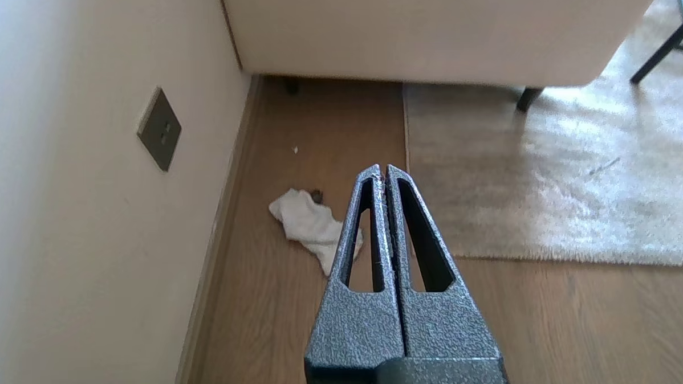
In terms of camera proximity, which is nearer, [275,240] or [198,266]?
[198,266]

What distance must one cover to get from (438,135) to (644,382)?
66.2 centimetres

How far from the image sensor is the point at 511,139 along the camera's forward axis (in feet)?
3.194

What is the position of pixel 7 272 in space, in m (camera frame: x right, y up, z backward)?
(-0.253, -0.061, -0.287)

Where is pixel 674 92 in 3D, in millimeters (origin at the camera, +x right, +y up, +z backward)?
(992, 297, -1088)

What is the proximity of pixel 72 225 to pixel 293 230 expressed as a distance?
0.471 metres

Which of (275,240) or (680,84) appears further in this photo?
(680,84)

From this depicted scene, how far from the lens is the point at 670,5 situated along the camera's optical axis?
4.345 feet

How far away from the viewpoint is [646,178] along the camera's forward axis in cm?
91.6

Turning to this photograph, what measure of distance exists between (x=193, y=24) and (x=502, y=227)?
2.409ft

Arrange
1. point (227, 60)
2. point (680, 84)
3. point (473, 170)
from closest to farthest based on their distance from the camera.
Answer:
1. point (227, 60)
2. point (473, 170)
3. point (680, 84)

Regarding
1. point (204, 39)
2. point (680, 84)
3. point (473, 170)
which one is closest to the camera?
point (204, 39)

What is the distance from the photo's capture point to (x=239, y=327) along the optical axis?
2.355 ft

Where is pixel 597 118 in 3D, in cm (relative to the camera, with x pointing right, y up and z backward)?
(71.2, 20.4, -102.1)

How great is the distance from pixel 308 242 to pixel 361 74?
1.329 ft

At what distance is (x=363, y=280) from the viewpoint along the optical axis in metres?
0.773

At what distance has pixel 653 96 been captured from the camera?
1.077 metres

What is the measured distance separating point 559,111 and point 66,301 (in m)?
1.149

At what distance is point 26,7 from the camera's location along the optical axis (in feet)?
0.979

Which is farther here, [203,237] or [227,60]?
[227,60]

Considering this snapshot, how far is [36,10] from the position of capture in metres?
0.307

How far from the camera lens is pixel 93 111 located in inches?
14.81

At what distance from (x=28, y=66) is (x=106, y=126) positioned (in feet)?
0.331
